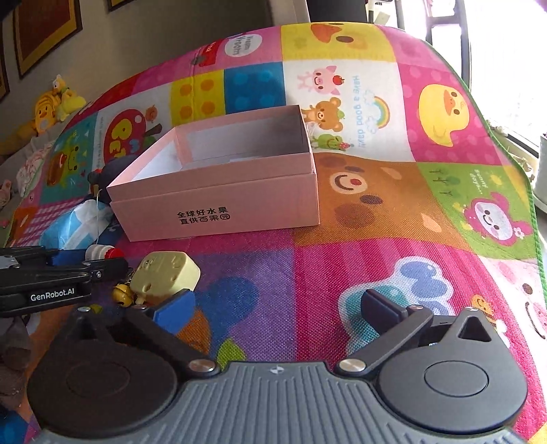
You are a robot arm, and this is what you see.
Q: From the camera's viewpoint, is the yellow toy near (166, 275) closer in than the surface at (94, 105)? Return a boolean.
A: True
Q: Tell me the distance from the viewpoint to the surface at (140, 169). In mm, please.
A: Approx. 263 mm
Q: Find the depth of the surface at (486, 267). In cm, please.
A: Approx. 19.1 cm
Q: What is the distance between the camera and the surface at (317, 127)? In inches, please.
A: Approx. 15.0 in
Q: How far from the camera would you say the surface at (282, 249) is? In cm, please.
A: Approx. 20.3 cm
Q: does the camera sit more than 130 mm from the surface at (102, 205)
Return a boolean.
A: True
